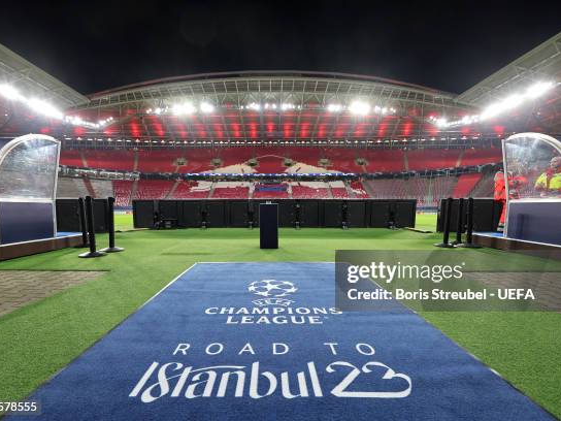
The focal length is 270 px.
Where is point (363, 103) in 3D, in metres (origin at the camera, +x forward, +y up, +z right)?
(31.99, 12.81, 9.95)

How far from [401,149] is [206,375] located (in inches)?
1756

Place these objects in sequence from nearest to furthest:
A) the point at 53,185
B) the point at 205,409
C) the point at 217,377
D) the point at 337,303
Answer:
the point at 205,409 → the point at 217,377 → the point at 337,303 → the point at 53,185

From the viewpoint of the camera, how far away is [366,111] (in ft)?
107

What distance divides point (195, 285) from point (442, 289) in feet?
13.3

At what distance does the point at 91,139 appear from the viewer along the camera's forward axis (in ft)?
122

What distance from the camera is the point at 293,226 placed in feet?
46.8

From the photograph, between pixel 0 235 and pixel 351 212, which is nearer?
pixel 0 235

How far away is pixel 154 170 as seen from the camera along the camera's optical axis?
39.4m

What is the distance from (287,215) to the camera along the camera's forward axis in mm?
14324

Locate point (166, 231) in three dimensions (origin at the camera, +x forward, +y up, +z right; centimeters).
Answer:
(1298, -102, -556)

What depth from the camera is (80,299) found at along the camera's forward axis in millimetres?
3806

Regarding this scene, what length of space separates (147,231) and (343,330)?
1236 cm

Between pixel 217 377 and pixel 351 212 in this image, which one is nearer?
pixel 217 377

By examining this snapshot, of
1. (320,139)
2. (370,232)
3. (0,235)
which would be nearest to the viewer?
(0,235)

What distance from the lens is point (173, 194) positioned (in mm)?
37576

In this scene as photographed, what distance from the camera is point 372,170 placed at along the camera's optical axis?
40161 mm

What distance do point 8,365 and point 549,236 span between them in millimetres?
10080

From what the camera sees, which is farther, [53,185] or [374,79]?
[374,79]

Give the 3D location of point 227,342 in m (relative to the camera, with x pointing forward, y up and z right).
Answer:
(2.58, -1.27, -0.51)

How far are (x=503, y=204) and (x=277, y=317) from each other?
432 inches

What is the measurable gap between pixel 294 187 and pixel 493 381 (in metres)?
36.4

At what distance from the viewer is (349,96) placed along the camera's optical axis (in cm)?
3089
